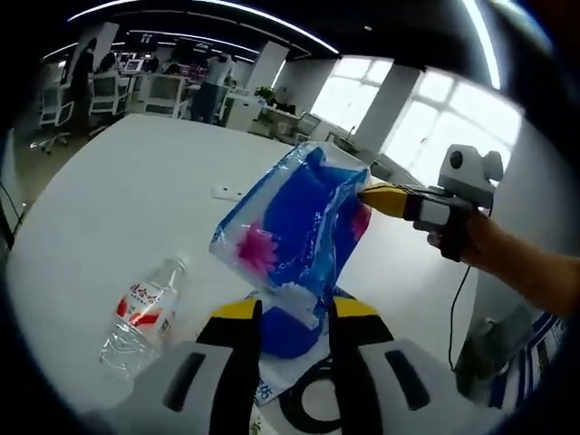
Operator: Tell me the distance from the viewpoint to the blue plastic bag @ (295, 227). Measure in millimeters. Tell me briefly.
Robot: It's roughly 150 mm from the lens.
Operator: Is the point at (359, 134) nearer to the camera than the point at (396, 179), or the other way round? Tell me briefly.
Robot: Looks like the point at (396, 179).
Operator: Need depth of the point at (254, 180) from the camera. Measure in millimeters. Tell me briefly.
Robot: Roughly 503 mm from the viewpoint.
Operator: Is the camera more than 140 mm away from the point at (180, 217)? (yes/no)
Robot: Yes
Operator: Compute the depth of the point at (152, 193) in camera coordinates. Measure in millimeters. Tell me briefly.
Robot: It's about 294 mm away.
Operator: In this picture, how far from the camera is the point at (422, 171), in millimeters? Tell me briefly.
Robot: Roughly 2061 mm.
